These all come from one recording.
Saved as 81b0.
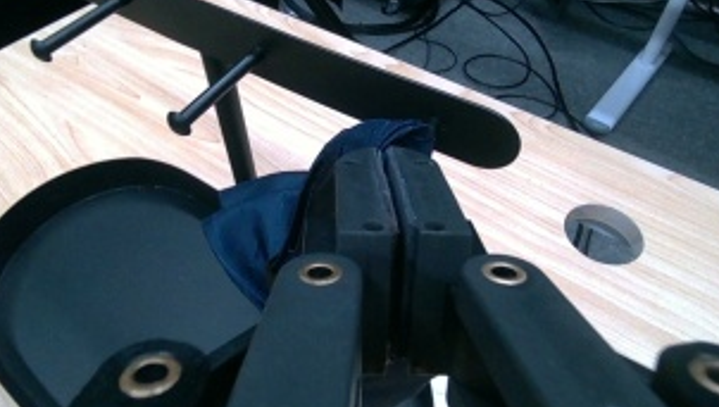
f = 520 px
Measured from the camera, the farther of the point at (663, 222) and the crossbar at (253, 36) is the point at (663, 222).
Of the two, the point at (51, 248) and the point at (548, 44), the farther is the point at (548, 44).
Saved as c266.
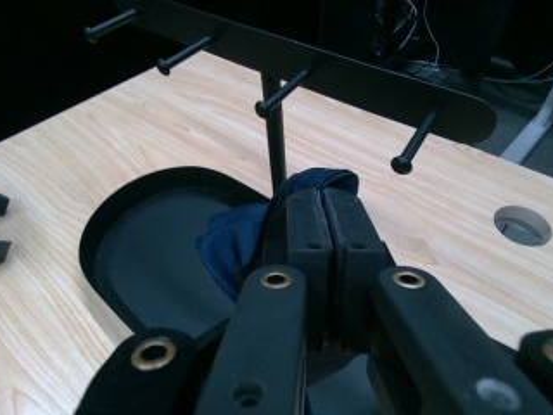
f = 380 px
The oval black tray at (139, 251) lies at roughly 34.8 cm from the camera.
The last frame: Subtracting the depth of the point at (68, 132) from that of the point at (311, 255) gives -40.9 cm.
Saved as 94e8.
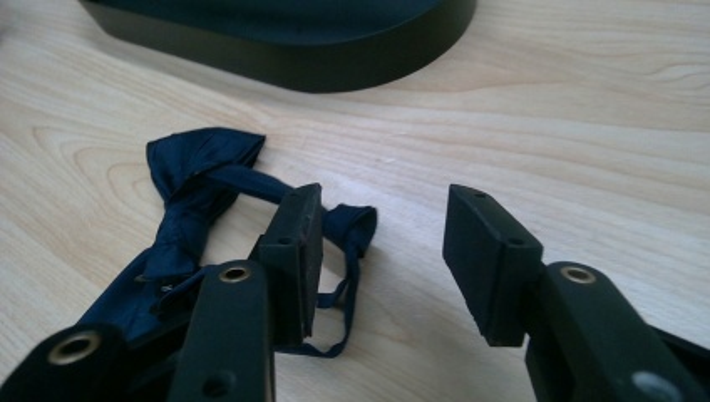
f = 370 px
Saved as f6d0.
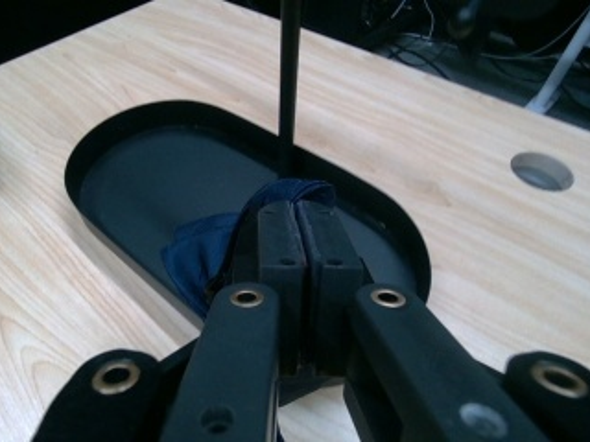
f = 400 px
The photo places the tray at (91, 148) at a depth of 33.2 cm.
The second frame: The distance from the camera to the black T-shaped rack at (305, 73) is 18.6 cm.
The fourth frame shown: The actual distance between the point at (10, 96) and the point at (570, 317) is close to 54.3 cm.
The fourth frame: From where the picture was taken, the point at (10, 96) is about 40.8 cm away.
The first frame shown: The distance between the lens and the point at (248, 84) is 45.2 cm.
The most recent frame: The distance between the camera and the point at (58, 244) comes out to 28.9 cm.
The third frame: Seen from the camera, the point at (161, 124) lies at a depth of 20.0 cm.
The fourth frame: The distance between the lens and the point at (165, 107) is 36.1 cm.
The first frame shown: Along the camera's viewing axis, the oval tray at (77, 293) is 31.8 cm out.
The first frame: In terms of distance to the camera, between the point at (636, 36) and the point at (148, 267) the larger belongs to the point at (636, 36).
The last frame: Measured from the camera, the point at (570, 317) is 27.3 cm away.
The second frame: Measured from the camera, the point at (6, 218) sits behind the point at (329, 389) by 13.8 cm.
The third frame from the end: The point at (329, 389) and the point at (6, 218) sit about 36.1 cm from each other.
